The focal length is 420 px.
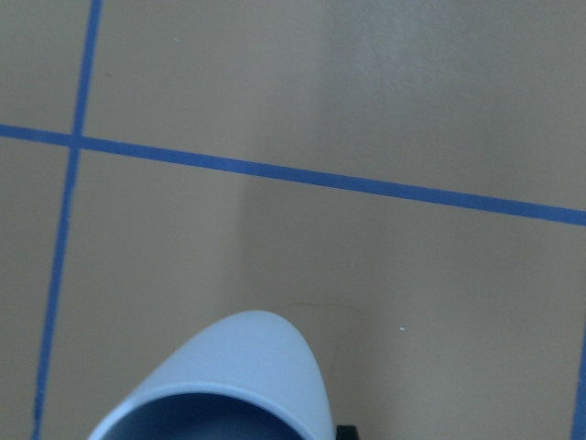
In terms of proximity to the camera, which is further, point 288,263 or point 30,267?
point 30,267

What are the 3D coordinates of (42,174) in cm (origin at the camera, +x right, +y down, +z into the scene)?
(-21.8, -3.8, 36.7)

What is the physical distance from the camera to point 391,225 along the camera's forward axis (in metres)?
0.318

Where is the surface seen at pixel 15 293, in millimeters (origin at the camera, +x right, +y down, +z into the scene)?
(-243, 66, 368)

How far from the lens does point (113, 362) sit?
35.1 centimetres

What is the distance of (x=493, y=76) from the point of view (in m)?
0.310

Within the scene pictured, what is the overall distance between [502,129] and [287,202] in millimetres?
167

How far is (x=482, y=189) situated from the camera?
30.9cm

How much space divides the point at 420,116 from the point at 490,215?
0.089 m

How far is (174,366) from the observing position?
141mm

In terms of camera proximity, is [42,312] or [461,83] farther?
[42,312]

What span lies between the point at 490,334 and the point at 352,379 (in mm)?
105

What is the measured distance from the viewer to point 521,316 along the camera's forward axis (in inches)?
11.87

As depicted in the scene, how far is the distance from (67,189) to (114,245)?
0.216 ft

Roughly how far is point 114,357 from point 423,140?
0.996 feet

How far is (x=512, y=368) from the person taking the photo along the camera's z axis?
0.301m

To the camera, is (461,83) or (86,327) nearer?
(461,83)

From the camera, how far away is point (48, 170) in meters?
0.367

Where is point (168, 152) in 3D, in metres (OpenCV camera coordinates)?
(-0.102, -0.054, 0.348)

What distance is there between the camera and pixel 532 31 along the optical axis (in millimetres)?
306

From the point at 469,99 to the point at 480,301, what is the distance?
0.148 meters
